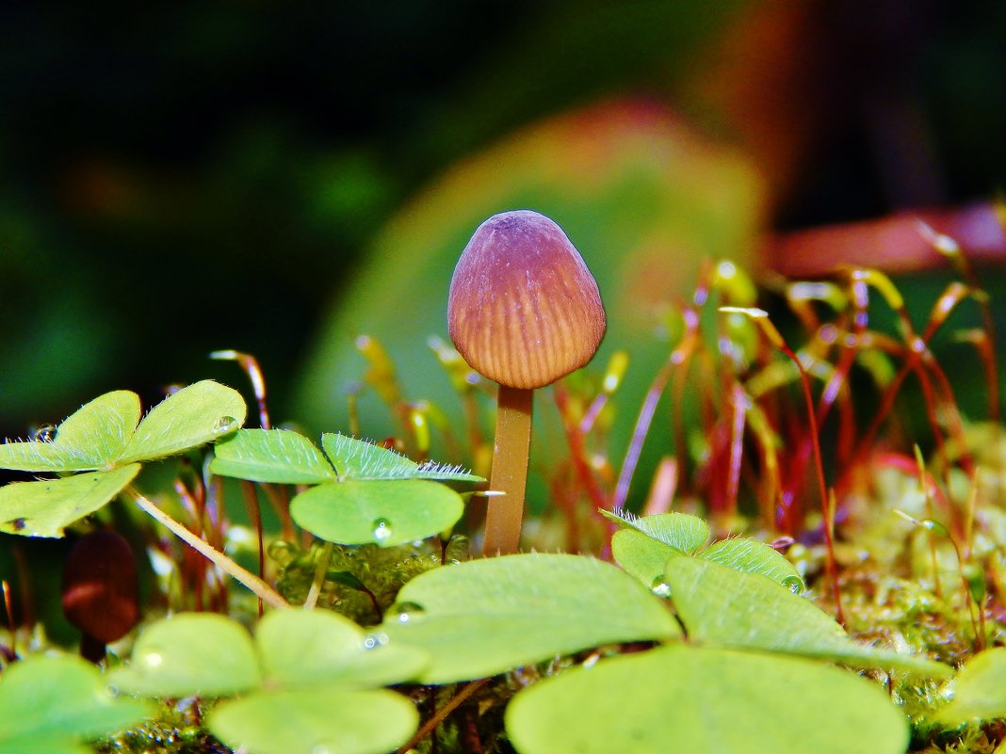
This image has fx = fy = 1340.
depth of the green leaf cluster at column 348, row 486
Approximately 6.4 centimetres

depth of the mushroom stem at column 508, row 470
Approximately 7.1 centimetres

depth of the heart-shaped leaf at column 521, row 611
Approximately 5.6 centimetres

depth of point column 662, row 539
Approximately 6.7 centimetres

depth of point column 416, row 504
Approximately 6.2 centimetres

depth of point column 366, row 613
Approximately 7.3 centimetres

